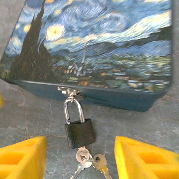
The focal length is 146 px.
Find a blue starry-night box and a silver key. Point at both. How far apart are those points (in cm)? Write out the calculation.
Blue starry-night box: pixel (90, 49), depth: about 13.8 cm
Silver key: pixel (84, 154), depth: about 17.2 cm
Gap in the image plane: about 11.6 cm
Depth gap = 17.2 - 13.8 = 3.4 cm
Straight-line distance = sqrt(gap in the image plane^2 + depth gap^2) = sqrt(11.6^2 + 3.4^2) = 12.1 cm
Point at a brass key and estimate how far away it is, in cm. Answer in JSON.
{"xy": [98, 162], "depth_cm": 16.8}
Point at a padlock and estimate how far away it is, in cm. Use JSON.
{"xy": [80, 133], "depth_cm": 16.4}
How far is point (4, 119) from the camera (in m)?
0.225
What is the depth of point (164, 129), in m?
0.163
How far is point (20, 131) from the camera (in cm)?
21.0
